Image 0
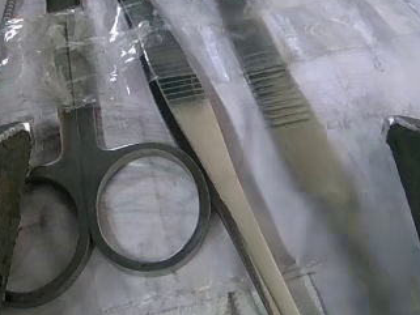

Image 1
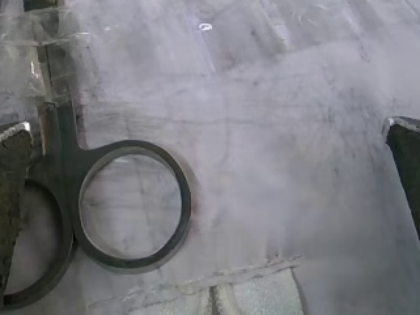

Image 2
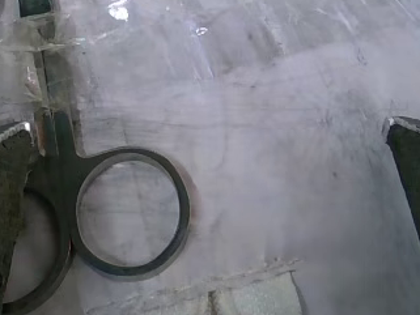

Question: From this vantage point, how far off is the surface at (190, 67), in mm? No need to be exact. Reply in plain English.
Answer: 116 mm.

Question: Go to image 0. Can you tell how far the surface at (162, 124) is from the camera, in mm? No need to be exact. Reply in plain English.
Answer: It's 112 mm away.

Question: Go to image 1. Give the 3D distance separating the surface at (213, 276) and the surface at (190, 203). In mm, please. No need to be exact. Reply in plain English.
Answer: ~15 mm

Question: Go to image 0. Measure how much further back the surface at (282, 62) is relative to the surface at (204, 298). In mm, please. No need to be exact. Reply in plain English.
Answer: The gap is 30 mm.

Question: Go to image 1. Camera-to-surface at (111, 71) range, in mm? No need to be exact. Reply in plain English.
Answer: Looks like 115 mm.

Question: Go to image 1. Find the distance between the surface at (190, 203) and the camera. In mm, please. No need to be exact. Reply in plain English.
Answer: Close to 100 mm.

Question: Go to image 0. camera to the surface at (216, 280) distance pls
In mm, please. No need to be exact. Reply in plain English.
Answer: That's 93 mm.

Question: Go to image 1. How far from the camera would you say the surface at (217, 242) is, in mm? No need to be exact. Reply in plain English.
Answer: 96 mm, roughly.

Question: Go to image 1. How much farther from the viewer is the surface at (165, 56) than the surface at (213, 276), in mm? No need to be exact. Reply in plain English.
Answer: Depth difference is 25 mm.

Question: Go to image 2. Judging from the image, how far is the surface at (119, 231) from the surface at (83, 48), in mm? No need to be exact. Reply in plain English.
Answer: I get 47 mm.

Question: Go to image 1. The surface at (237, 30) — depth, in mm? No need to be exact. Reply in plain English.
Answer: 121 mm.

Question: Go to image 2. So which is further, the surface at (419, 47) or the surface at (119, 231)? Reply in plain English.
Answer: The surface at (419, 47) is farther.

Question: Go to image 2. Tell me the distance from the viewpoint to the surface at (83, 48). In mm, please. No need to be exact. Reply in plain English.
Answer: 118 mm.

